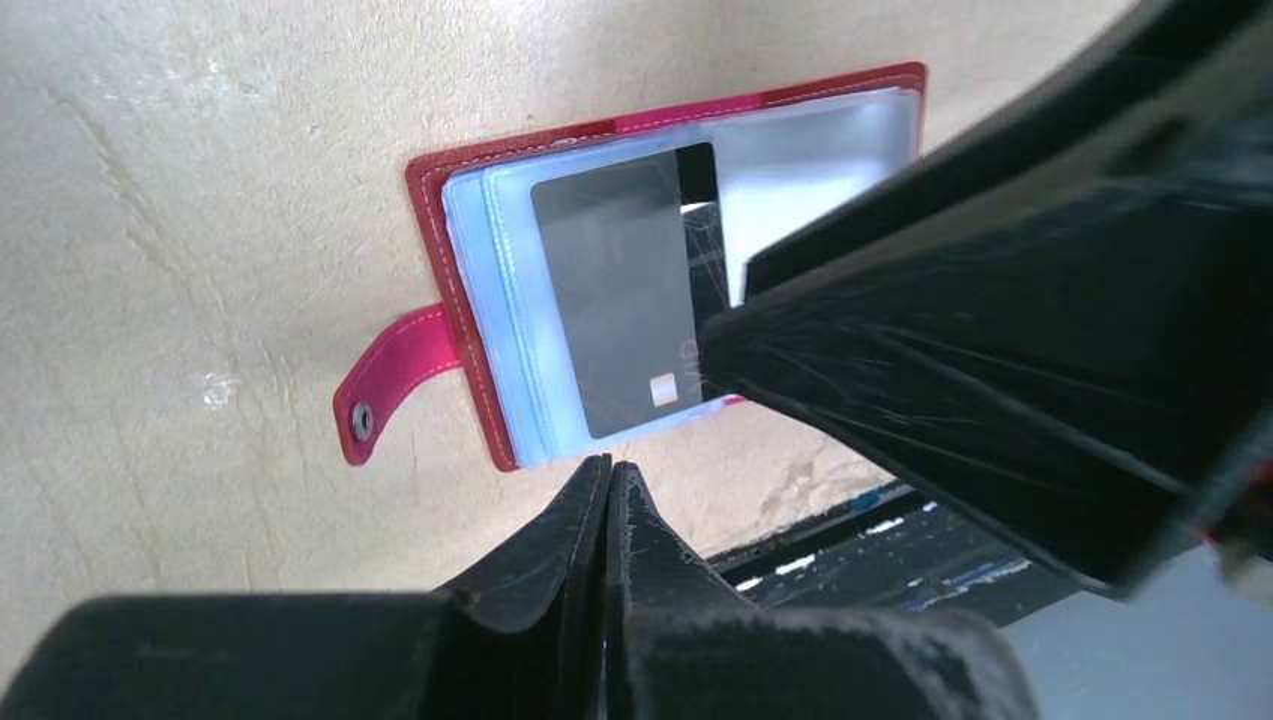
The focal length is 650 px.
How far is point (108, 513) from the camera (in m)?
0.186
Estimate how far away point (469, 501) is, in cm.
22.2
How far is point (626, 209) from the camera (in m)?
0.184
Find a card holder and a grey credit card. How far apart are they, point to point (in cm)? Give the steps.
Card holder: at (806, 149), depth ≈ 19.8 cm
Grey credit card: at (629, 213), depth ≈ 18.5 cm
Offset across the image ≈ 5.9 cm
Depth offset = 19.8 - 18.5 = 1.3 cm
Straight-line distance = sqrt(offset across the image^2 + depth offset^2) = sqrt(5.9^2 + 1.3^2) = 6.0 cm
